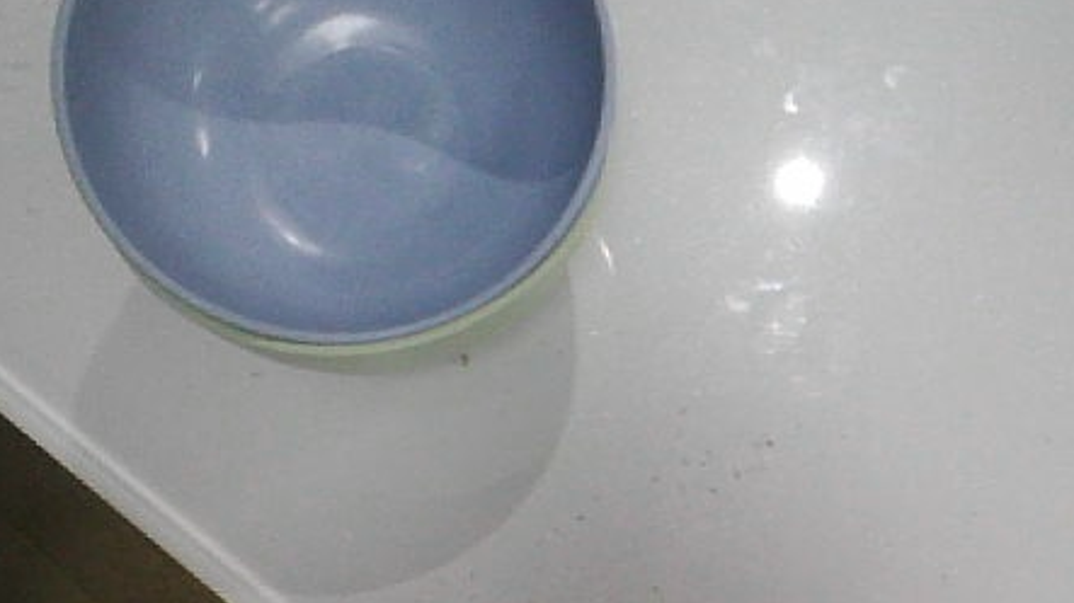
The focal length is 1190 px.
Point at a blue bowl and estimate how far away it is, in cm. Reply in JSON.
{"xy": [330, 76], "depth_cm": 34.9}
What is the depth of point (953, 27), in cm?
38.8
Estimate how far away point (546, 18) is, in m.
0.323
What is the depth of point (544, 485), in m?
0.334
